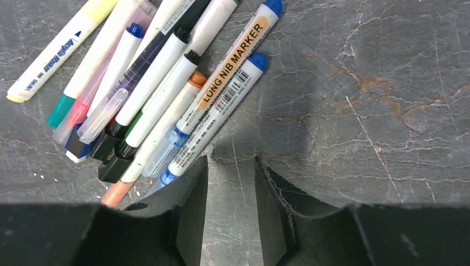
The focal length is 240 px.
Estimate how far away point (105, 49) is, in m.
0.152
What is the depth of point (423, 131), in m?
0.131
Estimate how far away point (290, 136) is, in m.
0.147
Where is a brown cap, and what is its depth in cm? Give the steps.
Pixel: (116, 192)
Edges: (109, 186), (124, 197)
Span in the image = √((124 - 109)² + (197 - 186)²) = 19 px
True span ≈ 1.3 cm
Distance = focal length × true span / span in the image = 240 × 1.3 / 19 = 16.4 cm
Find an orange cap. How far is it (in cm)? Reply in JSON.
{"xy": [196, 80], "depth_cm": 14.2}
